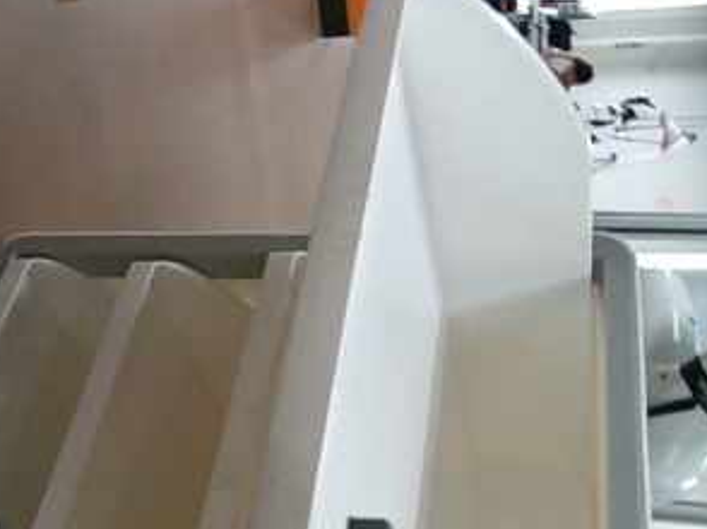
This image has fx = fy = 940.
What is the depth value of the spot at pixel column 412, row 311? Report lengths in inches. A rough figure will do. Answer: About 13 in.
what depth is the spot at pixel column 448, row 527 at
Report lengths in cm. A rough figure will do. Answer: About 37 cm.
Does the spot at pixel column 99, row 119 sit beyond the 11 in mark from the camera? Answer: Yes.
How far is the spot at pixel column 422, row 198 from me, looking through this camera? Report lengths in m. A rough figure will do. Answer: About 0.33 m.
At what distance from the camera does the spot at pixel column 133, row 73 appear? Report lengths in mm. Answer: About 578 mm.
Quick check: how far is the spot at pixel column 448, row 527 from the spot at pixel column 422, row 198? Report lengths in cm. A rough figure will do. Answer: About 13 cm.
